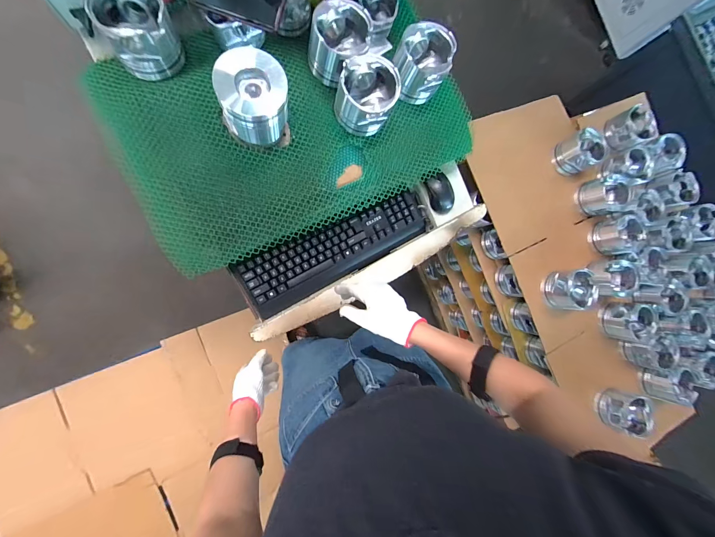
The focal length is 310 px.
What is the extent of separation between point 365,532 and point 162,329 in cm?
148.5

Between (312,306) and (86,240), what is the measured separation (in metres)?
1.148

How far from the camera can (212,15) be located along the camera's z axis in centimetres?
59.0

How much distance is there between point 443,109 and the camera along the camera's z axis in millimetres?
696

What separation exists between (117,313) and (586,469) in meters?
1.616

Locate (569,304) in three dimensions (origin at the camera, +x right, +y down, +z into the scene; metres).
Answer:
(0.596, 0.101, 0.869)

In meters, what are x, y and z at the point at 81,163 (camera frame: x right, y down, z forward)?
(-1.084, -0.413, 1.211)

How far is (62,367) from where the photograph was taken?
1.226 m

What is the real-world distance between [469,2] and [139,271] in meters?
2.352

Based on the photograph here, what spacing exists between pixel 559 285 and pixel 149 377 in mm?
1353

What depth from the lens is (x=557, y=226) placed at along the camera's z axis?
37.60 inches

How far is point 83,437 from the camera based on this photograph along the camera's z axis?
1026 millimetres

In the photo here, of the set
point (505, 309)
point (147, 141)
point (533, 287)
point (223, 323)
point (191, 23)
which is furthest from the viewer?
point (223, 323)

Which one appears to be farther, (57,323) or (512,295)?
(57,323)

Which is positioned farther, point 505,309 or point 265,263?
point 505,309

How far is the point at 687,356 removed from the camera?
1.024 meters

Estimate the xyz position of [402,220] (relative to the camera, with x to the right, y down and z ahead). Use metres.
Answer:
(0.110, -0.115, 0.742)

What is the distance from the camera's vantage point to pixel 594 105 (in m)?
1.194

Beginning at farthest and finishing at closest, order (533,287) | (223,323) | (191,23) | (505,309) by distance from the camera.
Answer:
(223,323), (505,309), (533,287), (191,23)

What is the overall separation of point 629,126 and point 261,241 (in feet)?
3.847

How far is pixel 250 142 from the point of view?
0.587m

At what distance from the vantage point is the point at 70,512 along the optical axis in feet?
3.267

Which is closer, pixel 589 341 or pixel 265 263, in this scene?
pixel 265 263
